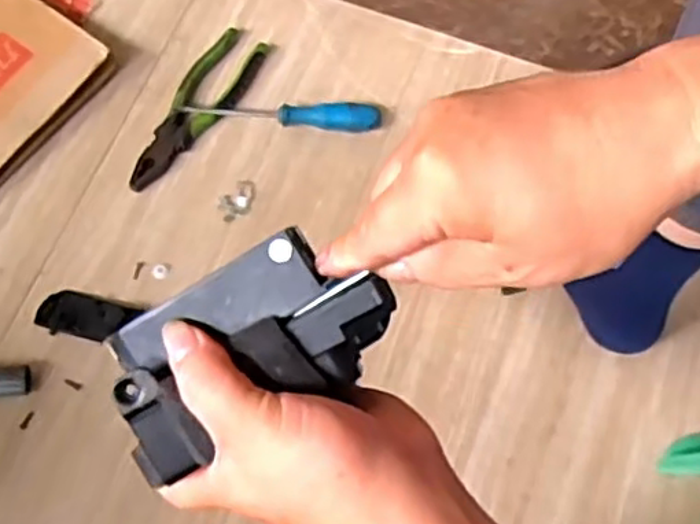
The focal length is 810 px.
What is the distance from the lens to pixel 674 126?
263mm

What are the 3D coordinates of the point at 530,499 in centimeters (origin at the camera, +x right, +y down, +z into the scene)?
(14.9, 19.7, 69.5)

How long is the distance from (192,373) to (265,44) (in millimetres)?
573

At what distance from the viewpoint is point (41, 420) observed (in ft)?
2.269

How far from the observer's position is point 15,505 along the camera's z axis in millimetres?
663

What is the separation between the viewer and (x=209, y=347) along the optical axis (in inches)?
12.65

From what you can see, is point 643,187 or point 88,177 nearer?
point 643,187

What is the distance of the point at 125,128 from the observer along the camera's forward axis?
0.786 m

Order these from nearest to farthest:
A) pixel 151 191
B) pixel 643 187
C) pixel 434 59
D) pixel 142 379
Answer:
pixel 643 187, pixel 142 379, pixel 151 191, pixel 434 59

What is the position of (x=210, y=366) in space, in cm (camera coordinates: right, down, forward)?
(-5.4, 4.1, 31.5)

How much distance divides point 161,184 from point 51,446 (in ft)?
0.847

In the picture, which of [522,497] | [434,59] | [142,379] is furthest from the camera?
[434,59]

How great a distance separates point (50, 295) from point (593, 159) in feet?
1.915

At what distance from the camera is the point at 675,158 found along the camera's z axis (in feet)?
0.865

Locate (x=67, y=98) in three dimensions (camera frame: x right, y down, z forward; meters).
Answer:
(-0.274, -0.159, 0.768)

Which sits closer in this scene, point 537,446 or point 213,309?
point 213,309

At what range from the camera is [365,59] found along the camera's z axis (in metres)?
0.842

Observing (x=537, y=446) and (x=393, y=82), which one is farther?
(x=393, y=82)

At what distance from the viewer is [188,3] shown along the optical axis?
83.9 cm

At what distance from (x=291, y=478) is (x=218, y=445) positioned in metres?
0.033

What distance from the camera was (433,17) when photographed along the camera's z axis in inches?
34.20

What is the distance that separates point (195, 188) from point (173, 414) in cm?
46.6

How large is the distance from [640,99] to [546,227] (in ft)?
0.165
